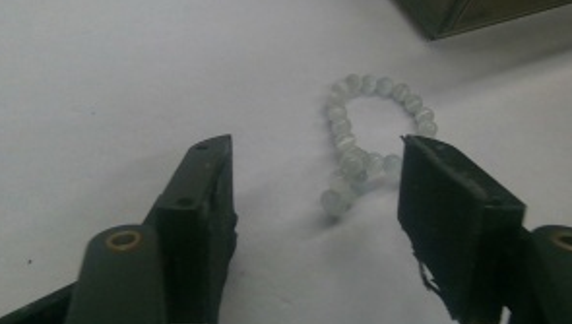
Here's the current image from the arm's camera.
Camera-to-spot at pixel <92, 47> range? 13.9 cm
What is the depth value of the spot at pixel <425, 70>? 15.6 cm
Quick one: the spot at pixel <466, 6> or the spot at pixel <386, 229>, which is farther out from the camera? the spot at pixel <466, 6>
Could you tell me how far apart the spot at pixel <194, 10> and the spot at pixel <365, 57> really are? 6.5 cm
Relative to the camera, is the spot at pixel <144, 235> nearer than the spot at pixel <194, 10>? yes
